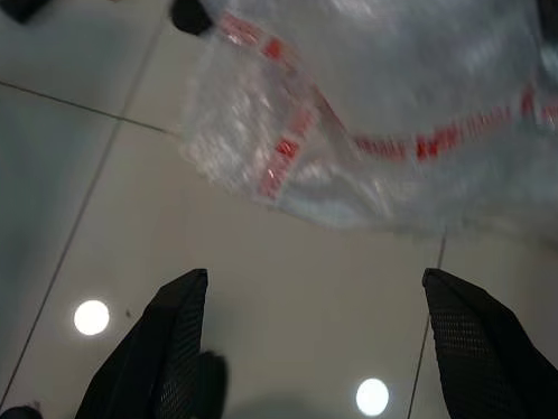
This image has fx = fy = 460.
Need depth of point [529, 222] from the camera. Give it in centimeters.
Around 79.2 centimeters.

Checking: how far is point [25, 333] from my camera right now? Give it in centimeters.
Around 67.6 centimeters.

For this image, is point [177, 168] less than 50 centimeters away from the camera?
No.

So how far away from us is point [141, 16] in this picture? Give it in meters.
Around 0.846 meters.

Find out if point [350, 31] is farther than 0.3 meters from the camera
Yes.

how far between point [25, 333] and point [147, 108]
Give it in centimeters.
Around 41.3 centimeters.

